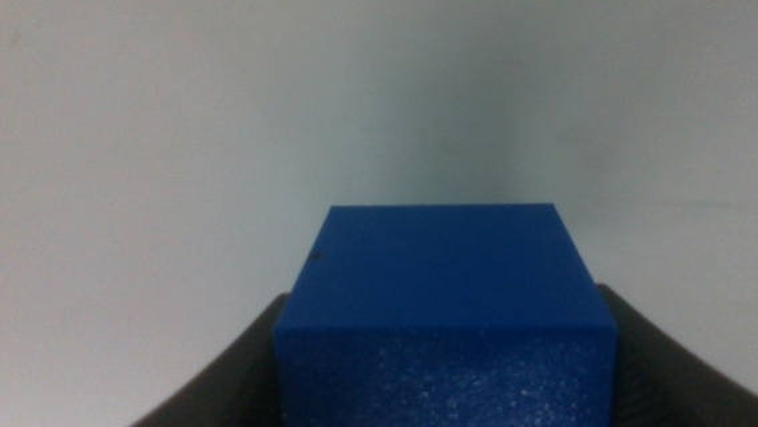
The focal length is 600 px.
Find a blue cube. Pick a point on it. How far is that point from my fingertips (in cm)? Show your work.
Where the fingertips would meet: pixel (453, 334), depth: about 11.9 cm
Blue cube: pixel (447, 328), depth: about 9.0 cm
Ahead = object depth - fingertip depth = 9.0 - 11.9 = -2.9 cm
Right of the fingertips: about -0.2 cm
Down from the fingertips: about -0.8 cm
Distance = sqrt(ahead^2 + right^2 + down^2) = sqrt((-2.9)^2 + (-0.2)^2 + (-0.8)^2) = 3.0 cm
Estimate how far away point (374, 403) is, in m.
0.090
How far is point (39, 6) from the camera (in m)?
0.136
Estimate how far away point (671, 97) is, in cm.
15.7
